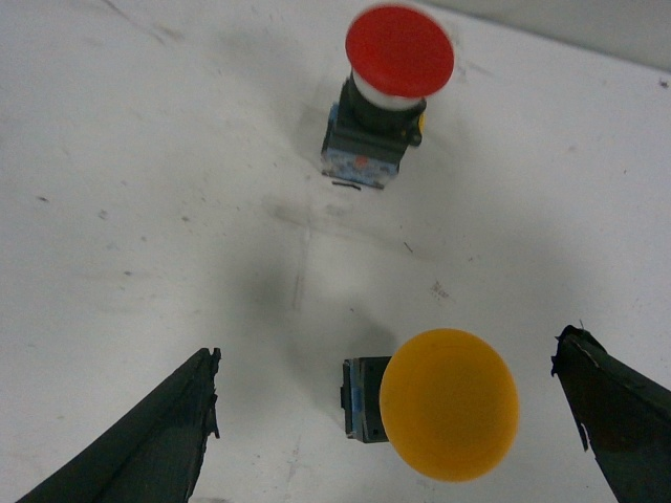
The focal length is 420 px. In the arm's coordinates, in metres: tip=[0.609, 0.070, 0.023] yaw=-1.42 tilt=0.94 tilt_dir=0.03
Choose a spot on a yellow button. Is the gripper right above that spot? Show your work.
Yellow button: pixel (450, 402)
Where the gripper would land: (322, 386)
Gap right in the image: about 0.023 m
Gap up in the image: about -0.012 m
Image right, in the arm's axes = (cos(yaw), sin(yaw)) = (cos(-1.42), sin(-1.42)) = (0.150, -0.989)
Image up, in the arm's axes = (-sin(yaw), cos(yaw)) = (0.989, 0.150)
Move = gap right * image right + gap up * image up = 0.023 * (0.150, -0.989) + (-0.012) * (0.989, 0.150) = (-0.008, -0.025) m
Goal = tip + move = (0.609, 0.070) + (-0.008, -0.025) = (0.601, 0.045) m
Length of the move = sqrt((-0.008)^2 + (-0.025)^2) = 0.026 m
Lined up (within 0.02 m)? 0.026 >= 0.02, so no
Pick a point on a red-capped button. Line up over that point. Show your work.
Red-capped button: pixel (398, 50)
Where the gripper would land: (322, 386)
Gap right in the image: about 0.013 m
Gap up in the image: about 0.103 m
Image right, in the arm's axes = (cos(yaw), sin(yaw)) = (cos(-1.42), sin(-1.42)) = (0.150, -0.989)
Image up, in the arm's axes = (-sin(yaw), cos(yaw)) = (0.989, 0.150)
Move = gap right * image right + gap up * image up = 0.013 * (0.150, -0.989) + 0.103 * (0.989, 0.150) = (0.104, 0.003) m
Goal = tip + move = (0.609, 0.070) + (0.104, 0.003) = (0.713, 0.073) m
Length of the move = sqrt(0.104^2 + 0.003^2) = 0.104 m
Lined up to begin with (within 0.02 m)? 0.104 >= 0.02, so no
